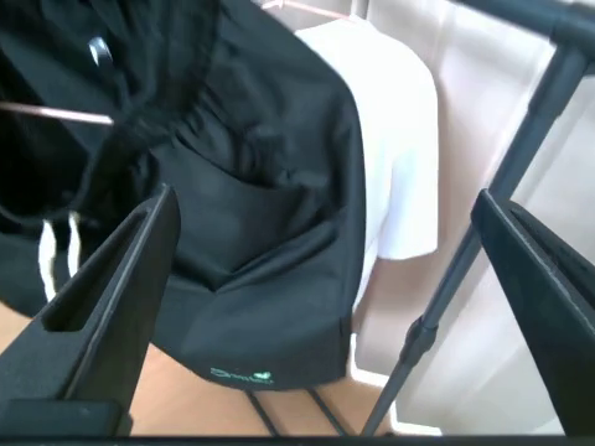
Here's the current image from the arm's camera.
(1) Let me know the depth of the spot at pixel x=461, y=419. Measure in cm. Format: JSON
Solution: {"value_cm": 101.7}
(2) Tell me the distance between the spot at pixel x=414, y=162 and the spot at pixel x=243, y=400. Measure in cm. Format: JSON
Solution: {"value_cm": 90.9}
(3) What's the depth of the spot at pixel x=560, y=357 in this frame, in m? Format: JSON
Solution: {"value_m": 0.104}
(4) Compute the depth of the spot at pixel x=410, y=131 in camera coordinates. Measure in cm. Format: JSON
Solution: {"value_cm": 56.2}
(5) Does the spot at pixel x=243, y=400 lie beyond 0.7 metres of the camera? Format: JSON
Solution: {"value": true}
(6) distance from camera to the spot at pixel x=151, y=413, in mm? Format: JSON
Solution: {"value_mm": 1124}
